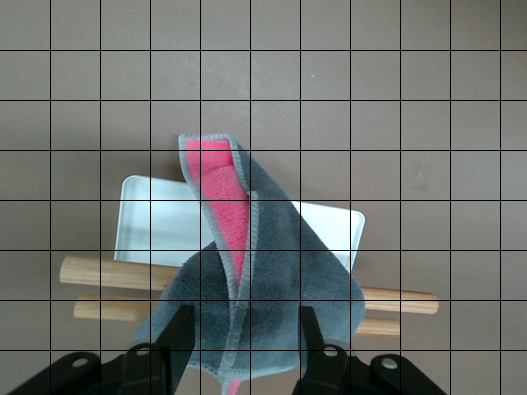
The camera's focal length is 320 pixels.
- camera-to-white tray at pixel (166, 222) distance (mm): 298
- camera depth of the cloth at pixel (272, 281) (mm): 170
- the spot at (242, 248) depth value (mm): 176
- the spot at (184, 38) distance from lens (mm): 270
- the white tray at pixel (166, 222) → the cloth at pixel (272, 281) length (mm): 163
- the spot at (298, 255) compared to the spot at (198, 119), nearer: spot at (298, 255)
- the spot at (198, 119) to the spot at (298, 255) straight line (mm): 165
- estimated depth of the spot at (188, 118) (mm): 285
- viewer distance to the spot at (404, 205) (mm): 350
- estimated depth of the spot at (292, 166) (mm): 314
